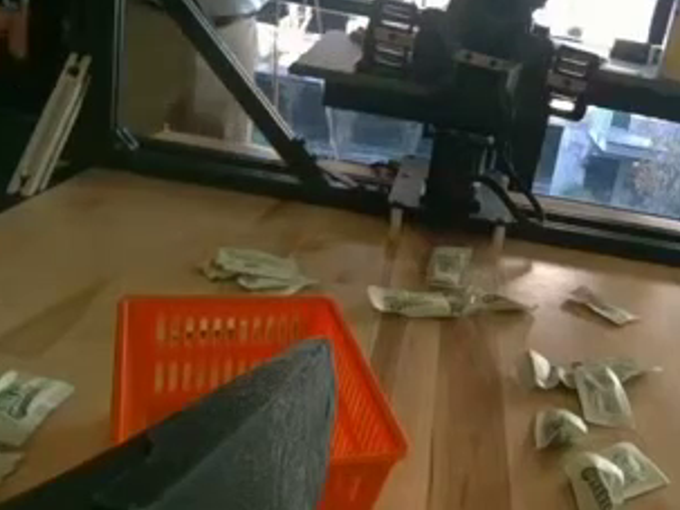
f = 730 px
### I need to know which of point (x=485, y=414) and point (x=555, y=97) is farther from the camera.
point (x=555, y=97)

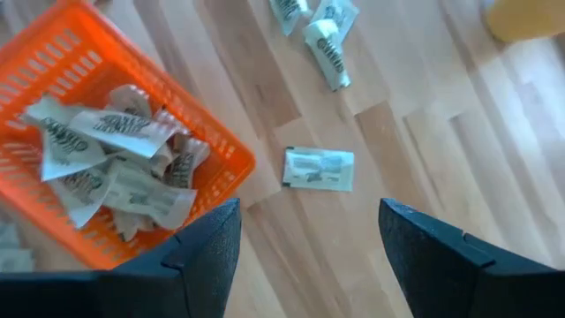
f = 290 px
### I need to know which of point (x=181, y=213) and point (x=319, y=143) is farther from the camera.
point (x=319, y=143)

